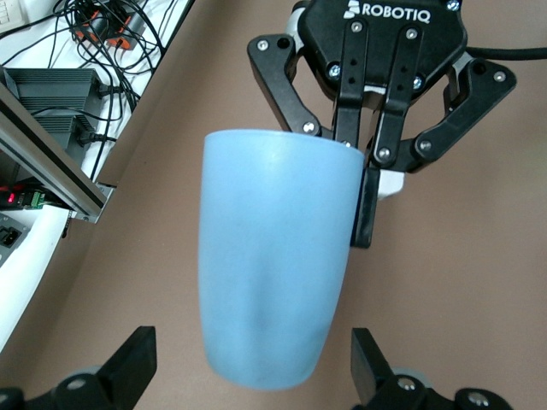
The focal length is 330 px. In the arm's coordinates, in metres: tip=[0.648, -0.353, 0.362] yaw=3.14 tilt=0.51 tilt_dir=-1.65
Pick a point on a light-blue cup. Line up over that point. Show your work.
Light-blue cup: pixel (279, 191)
Where the gripper would land: (255, 333)
Error right in the image ~ 0.011 m
Error up in the image ~ 0.049 m
Image right, in the arm's axes = (cos(yaw), sin(yaw)) = (cos(3.14), sin(3.14)) = (-1.000, 0.002)
Image up, in the arm's axes = (-sin(yaw), cos(yaw)) = (-0.002, -1.000)
Move = error right * image right + error up * image up = 0.011 * (-1.000, 0.002) + 0.049 * (-0.002, -1.000) = (-0.011, -0.049) m
Goal = tip + move = (0.648, -0.353) + (-0.011, -0.049) = (0.637, -0.402) m
Distance to move = sqrt((-0.011)**2 + (-0.049)**2) = 0.050 m
Lined up before the move (within 0.02 m)? 0.050 >= 0.02, so no
